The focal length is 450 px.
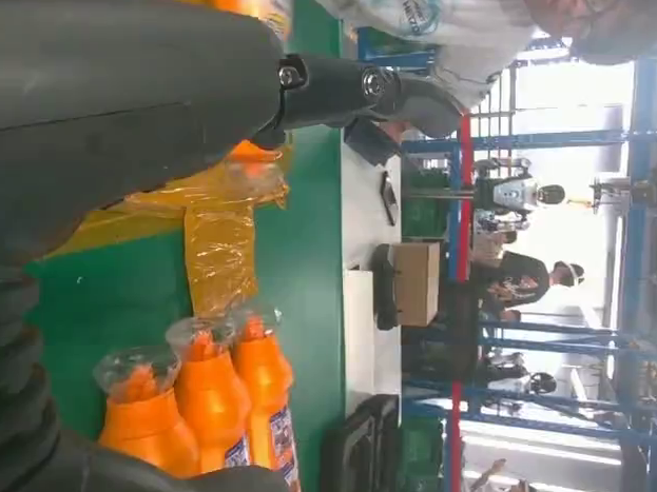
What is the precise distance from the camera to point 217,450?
413 mm

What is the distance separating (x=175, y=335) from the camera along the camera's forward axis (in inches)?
16.28

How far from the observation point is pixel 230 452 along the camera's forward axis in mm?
427

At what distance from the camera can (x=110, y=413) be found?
336 millimetres

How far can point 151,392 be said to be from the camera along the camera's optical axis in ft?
1.137

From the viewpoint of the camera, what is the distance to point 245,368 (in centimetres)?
47.5

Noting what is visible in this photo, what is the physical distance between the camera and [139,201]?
0.386 m

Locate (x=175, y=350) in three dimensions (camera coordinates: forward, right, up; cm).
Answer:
(40.5, -13.4, -9.2)

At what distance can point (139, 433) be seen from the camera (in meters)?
0.335

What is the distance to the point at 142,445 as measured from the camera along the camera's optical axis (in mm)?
335

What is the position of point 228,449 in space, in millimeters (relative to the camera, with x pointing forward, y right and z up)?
(424, -93, -190)
